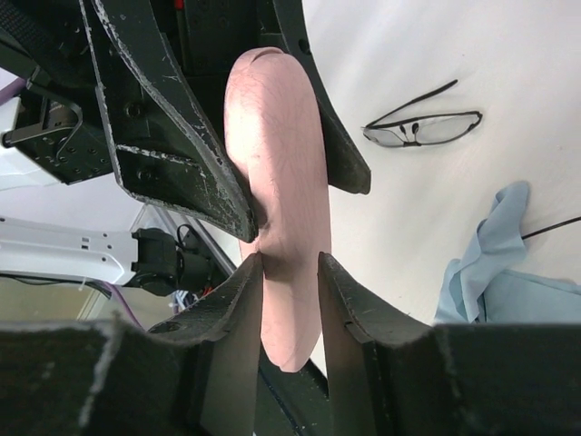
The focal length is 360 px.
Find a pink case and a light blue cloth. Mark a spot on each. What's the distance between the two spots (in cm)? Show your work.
Pink case: at (275, 147), depth: about 12.6 cm
Light blue cloth: at (485, 292), depth: about 34.0 cm
Offset across the image: about 21.3 cm
Depth offset = 34.0 - 12.6 = 21.4 cm
Total distance = sqrt(offset across the image^2 + depth offset^2) = sqrt(21.3^2 + 21.4^2) = 30.2 cm
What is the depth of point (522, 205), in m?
0.34
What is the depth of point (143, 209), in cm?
82.6
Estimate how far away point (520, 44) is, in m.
0.38
